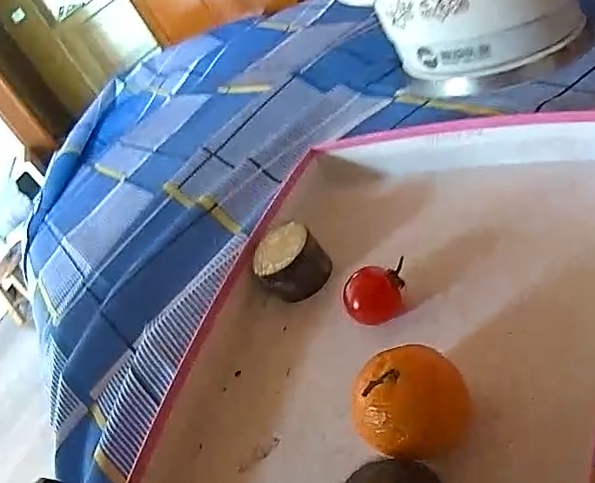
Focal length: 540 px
The distance between the lens and the spot at [162, 38] is 151 cm.
Measured from the camera, the spot at [479, 311] is 22 cm away.
The range from the camera to the spot at [411, 340] is 23 cm.
The distance separating the spot at [127, 353] and the spot at [411, 340] is roughly 21 cm.
The picture puts the spot at [76, 97] at a depth of 418 cm.
From the lens, the spot at [127, 353] is about 35 cm away.
